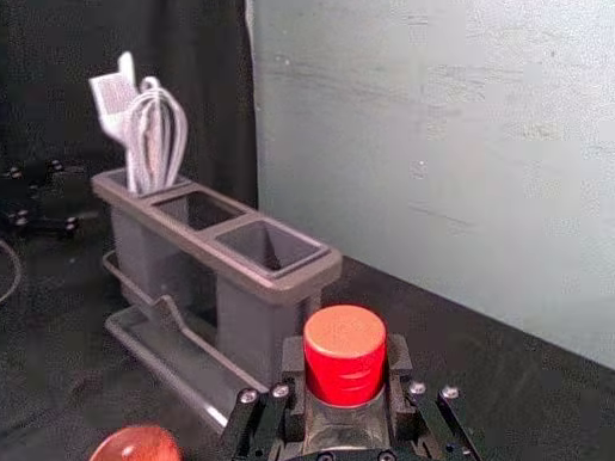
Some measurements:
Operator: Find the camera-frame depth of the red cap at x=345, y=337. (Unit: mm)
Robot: 134 millimeters.
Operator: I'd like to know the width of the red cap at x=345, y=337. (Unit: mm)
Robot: 23 millimeters.
